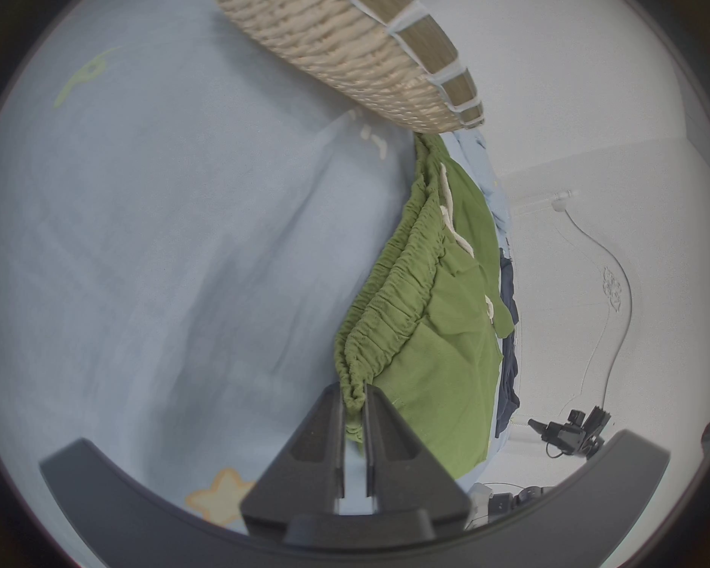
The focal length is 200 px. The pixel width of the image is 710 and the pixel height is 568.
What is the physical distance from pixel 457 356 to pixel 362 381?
0.071 m

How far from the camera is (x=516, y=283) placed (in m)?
0.902

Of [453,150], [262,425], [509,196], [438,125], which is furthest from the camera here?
[509,196]

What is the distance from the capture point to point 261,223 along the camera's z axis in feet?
0.249

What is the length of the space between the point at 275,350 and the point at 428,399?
9.6 cm

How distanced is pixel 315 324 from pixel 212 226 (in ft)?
0.196

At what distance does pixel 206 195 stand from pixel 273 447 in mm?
106

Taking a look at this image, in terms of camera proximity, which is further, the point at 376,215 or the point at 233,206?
the point at 376,215

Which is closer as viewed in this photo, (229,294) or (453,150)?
(229,294)

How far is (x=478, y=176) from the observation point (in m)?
0.570

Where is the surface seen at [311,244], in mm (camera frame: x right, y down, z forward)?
(-21, -19, 93)

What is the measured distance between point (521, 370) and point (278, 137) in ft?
3.661

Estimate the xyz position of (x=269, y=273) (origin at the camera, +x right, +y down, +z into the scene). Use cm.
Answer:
(-3.5, -0.4, 7.7)

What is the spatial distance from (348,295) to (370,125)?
15.1 centimetres

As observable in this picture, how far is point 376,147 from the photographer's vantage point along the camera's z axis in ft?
0.475

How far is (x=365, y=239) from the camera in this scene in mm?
121

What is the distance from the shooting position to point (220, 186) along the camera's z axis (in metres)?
0.064

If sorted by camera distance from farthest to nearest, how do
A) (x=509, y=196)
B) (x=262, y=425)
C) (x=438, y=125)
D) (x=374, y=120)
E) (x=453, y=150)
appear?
(x=509, y=196)
(x=453, y=150)
(x=374, y=120)
(x=438, y=125)
(x=262, y=425)

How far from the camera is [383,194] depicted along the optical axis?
142 mm

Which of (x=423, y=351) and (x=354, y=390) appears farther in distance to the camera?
(x=423, y=351)

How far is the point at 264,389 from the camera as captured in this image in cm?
6.8

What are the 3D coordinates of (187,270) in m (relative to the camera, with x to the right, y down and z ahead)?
(-0.057, -0.005, 0.054)

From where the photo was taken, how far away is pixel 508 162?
1241 mm
